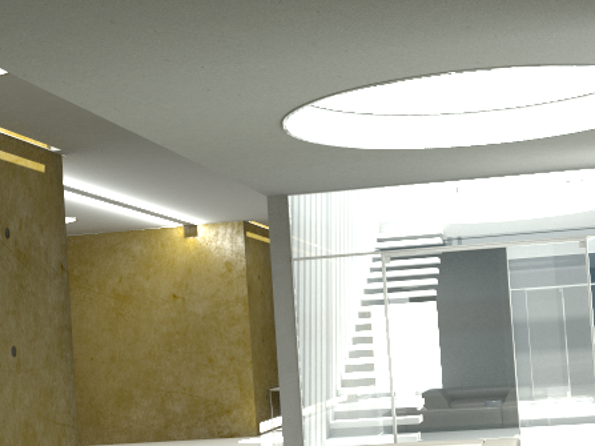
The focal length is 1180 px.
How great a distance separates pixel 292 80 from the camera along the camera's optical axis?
6.13 meters

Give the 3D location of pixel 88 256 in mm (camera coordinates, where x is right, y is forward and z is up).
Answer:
(-3259, 18600, -527)

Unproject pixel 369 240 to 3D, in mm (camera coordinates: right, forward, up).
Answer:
(641, 10487, -155)

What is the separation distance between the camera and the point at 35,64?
5498mm

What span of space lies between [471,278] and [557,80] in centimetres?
281

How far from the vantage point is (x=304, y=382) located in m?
10.5

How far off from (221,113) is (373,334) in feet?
13.3

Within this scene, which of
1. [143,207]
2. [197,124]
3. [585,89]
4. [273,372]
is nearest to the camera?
[197,124]

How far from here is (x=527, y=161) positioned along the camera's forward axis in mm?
9564

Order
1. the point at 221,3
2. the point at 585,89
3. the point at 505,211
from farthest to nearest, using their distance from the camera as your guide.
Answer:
1. the point at 505,211
2. the point at 585,89
3. the point at 221,3

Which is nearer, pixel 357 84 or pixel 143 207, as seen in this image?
pixel 357 84

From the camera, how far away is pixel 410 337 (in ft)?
33.8

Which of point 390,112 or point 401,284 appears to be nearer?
point 390,112

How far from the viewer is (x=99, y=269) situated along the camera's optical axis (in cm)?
1854

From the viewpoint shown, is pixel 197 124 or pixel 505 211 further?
pixel 505 211

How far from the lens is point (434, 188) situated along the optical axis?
10409 mm

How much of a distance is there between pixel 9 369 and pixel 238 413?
8.31 meters

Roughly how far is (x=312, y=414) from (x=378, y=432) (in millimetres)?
616

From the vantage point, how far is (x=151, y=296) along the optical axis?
18.3 meters

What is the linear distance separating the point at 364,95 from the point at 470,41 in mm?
2404

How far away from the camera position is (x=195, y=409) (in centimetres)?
1804

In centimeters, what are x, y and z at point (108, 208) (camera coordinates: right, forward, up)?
(-248, 1566, 19)

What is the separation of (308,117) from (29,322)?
3775 millimetres
